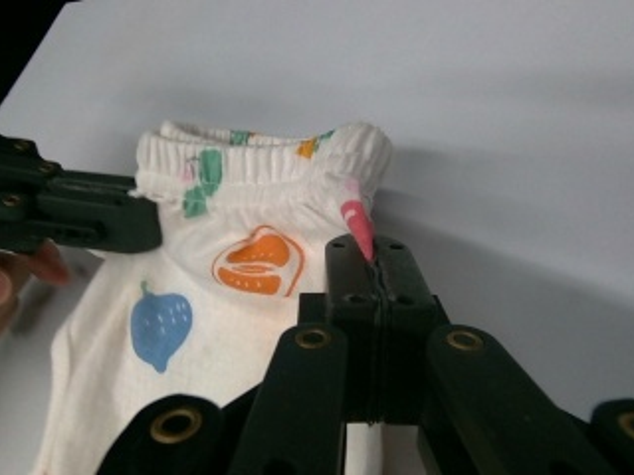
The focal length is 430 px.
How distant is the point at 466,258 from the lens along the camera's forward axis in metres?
0.119

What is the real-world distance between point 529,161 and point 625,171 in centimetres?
2.3

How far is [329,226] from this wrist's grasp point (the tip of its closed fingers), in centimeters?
1.2

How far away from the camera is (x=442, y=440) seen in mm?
66

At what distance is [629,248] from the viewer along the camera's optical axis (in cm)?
9.9

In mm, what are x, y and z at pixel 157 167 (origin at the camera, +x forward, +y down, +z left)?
(148, -24, 55)

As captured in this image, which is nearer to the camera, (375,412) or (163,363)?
(375,412)

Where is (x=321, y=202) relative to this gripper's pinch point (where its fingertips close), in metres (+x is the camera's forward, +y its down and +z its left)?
(0.004, -0.016, 0.008)

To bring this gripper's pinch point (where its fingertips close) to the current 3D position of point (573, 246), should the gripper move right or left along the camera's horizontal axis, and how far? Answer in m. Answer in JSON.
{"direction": "right", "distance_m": 0.054}

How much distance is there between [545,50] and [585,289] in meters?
0.076

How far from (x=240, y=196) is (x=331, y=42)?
9.6 cm

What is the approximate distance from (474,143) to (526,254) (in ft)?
0.131

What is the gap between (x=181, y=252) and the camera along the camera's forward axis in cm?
15.8

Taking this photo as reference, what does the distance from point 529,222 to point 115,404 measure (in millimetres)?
166

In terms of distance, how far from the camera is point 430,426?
0.231 feet

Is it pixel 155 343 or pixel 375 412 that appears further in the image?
pixel 155 343

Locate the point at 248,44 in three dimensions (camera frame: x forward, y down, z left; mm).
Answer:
(231, -104, 37)

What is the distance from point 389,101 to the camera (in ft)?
0.520

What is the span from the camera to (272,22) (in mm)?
226

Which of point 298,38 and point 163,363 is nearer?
point 163,363

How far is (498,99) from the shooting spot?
0.437 feet

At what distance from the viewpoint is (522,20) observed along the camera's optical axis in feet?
0.457

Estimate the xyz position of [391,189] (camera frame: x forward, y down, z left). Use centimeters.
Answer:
(14.3, -1.6, -2.5)

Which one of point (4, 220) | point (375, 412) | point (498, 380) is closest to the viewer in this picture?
point (498, 380)

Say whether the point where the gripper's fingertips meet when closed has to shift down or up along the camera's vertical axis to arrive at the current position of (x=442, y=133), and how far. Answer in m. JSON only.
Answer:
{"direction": "up", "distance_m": 0.040}

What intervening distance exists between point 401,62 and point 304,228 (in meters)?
0.083

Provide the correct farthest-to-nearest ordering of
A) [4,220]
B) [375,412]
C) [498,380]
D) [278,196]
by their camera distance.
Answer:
[4,220], [278,196], [375,412], [498,380]
